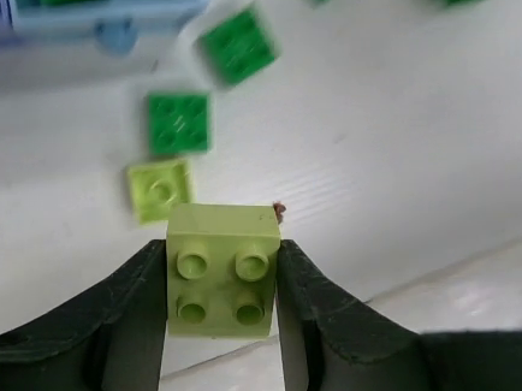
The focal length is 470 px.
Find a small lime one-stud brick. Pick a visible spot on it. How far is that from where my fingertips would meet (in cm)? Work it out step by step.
Where the fingertips would meet: at (220, 249), depth: about 14.9 cm
Small lime one-stud brick: at (161, 193), depth: about 25.2 cm
Forward = object depth - fingertip depth = 25.2 - 14.9 = 10.3 cm
Right of the fingertips: about -3.6 cm
Down from the fingertips: about -1.9 cm
Straight-line distance = sqrt(forward^2 + right^2 + down^2) = sqrt(10.3^2 + (-3.6)^2 + (-1.9)^2) = 11.1 cm
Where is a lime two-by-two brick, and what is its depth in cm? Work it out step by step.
Pixel: (221, 270)
Edge pixels: (220, 337), (224, 205)
Apparent size = sqrt((224 - 220)^2 + (337 - 205)^2) = 132 px
Physical size: about 4.1 cm
Distance from the camera = focal length * physical size / apparent size = 470 * 4.1 / 132 = 14.6 cm
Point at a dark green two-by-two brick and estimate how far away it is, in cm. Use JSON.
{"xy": [178, 123], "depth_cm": 24.7}
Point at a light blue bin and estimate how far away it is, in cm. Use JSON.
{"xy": [99, 12], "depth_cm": 17.5}
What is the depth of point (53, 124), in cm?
24.9
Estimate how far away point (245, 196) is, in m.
0.28
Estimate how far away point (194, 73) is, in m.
0.26
